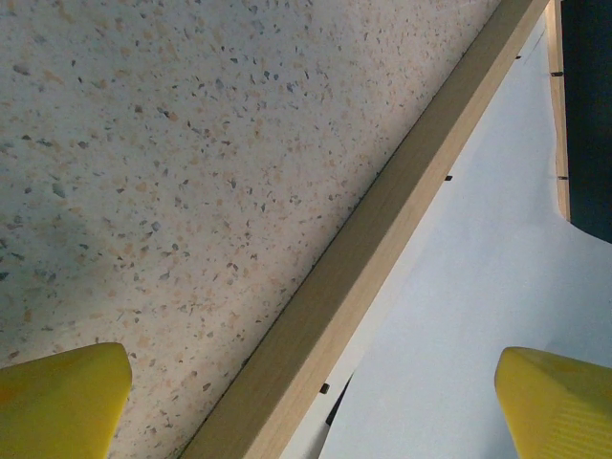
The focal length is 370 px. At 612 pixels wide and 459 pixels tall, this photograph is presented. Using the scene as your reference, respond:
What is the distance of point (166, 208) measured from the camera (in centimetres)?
12.1

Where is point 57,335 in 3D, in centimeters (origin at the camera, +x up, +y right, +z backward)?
(-3.0, -7.0, -10.3)

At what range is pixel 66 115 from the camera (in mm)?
98

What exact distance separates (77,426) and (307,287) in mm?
105

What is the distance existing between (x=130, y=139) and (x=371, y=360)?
0.178 meters

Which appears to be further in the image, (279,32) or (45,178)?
(279,32)

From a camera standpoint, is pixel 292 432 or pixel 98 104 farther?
pixel 292 432

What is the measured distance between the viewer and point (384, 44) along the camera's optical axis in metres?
0.189

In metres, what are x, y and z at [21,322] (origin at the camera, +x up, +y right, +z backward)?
(-0.025, -0.075, -0.097)

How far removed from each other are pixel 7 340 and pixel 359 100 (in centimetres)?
16.3

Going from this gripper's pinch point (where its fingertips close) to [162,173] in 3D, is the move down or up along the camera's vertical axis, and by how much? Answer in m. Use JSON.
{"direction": "up", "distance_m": 0.052}

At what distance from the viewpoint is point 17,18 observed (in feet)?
0.291

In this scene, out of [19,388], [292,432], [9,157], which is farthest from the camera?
[292,432]

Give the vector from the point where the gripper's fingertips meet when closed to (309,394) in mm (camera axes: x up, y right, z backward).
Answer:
(-30, 0, -51)

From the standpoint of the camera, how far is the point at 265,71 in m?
0.141

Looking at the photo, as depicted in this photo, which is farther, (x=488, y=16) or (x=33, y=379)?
(x=488, y=16)

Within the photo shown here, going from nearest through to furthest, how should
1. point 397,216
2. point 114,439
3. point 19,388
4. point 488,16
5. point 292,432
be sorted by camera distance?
1. point 19,388
2. point 114,439
3. point 292,432
4. point 397,216
5. point 488,16

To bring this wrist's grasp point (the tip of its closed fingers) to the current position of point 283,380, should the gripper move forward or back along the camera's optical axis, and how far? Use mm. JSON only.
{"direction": "forward", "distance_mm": 47}

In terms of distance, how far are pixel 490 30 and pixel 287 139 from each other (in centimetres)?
20.5

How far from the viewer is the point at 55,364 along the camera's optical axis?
7.7cm

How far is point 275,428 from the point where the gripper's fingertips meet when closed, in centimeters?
5.7

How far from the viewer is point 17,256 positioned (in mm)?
95

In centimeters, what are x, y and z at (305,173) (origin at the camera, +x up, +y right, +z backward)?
(2.4, 0.0, -16.3)

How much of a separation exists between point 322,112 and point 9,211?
12.0 cm

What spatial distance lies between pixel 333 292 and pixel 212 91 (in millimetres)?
92

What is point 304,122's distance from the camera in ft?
0.519

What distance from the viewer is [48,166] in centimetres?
9.7
